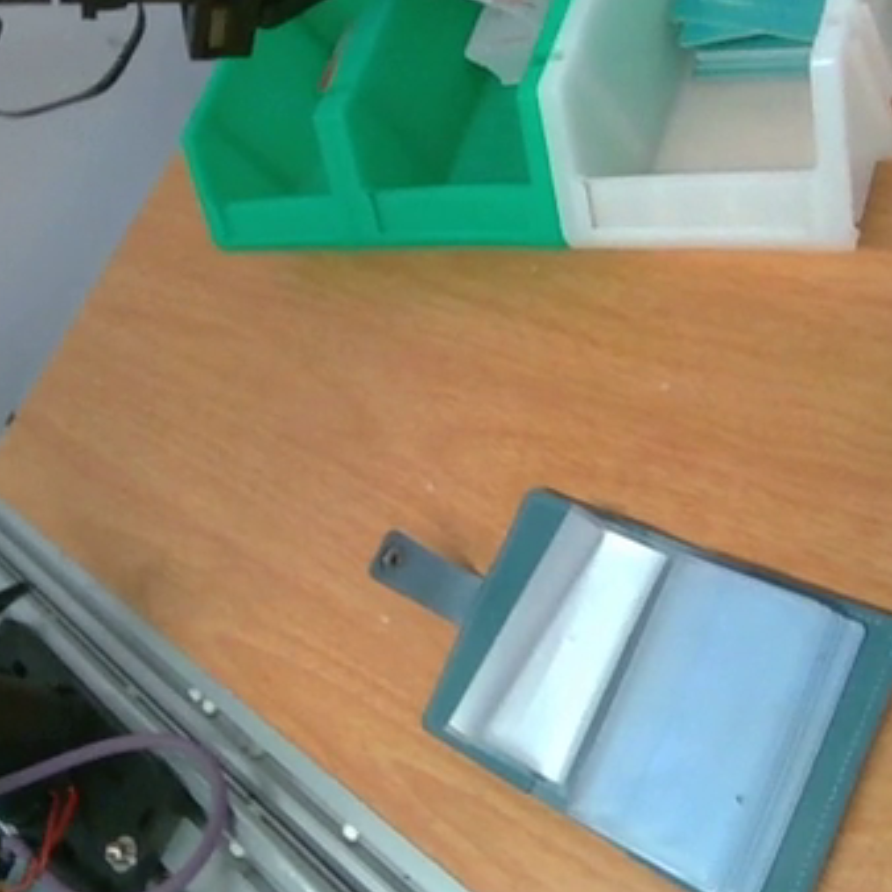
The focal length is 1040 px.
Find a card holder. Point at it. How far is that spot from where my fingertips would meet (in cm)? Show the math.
Where the fingertips would meet: at (463, 774), depth ~ 9.5 cm
Card holder: at (684, 698), depth ~ 33.9 cm
Ahead = object depth - fingertip depth = 33.9 - 9.5 = 24.4 cm
Right of the fingertips ~ 7.4 cm
Down from the fingertips ~ 6.1 cm
Total distance = sqrt(ahead**2 + right**2 + down**2) = sqrt(24.4**2 + 7.4**2 + 6.1**2) = 26.2 cm
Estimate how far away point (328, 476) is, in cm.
50.0
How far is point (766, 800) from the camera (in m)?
0.32
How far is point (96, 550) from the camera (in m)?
0.58
